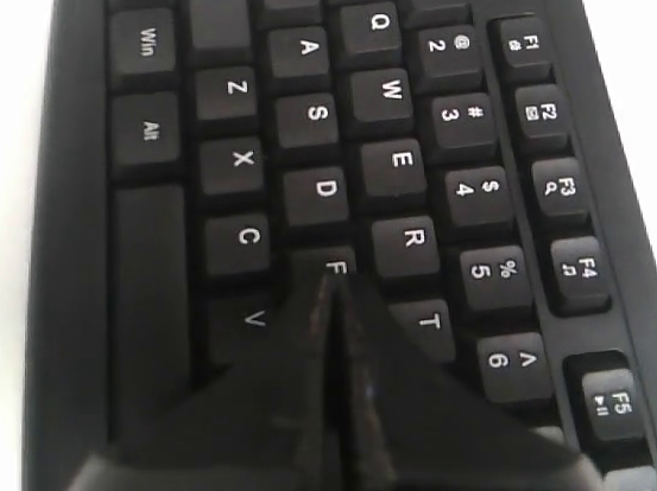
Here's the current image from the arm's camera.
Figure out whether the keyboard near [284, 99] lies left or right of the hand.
Left

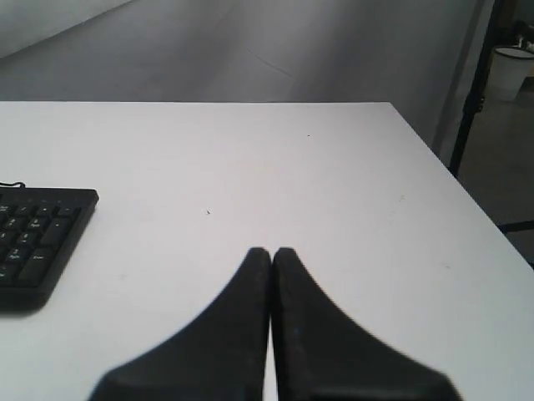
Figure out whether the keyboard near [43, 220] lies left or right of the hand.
Left

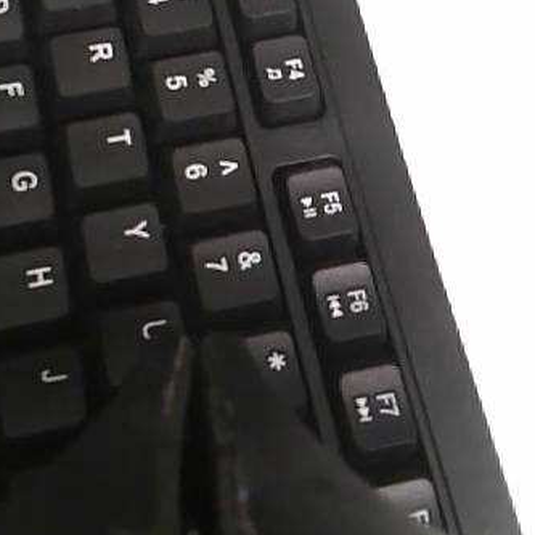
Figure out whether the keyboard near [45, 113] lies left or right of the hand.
Left

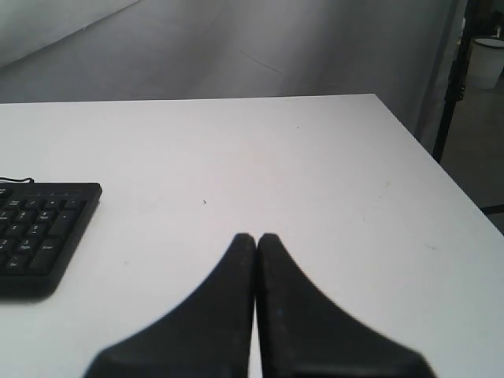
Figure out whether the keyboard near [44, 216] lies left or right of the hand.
Left

